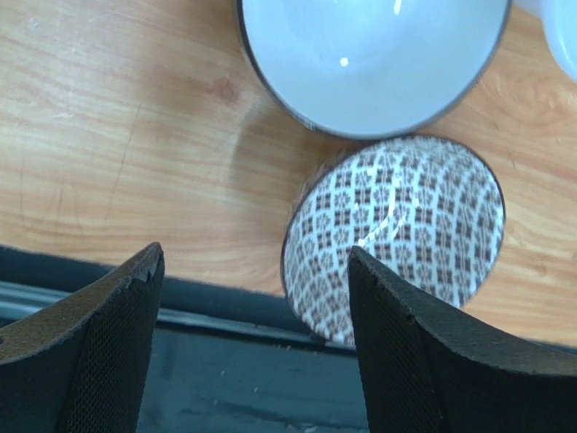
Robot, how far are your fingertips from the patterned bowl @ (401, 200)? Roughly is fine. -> 10 cm
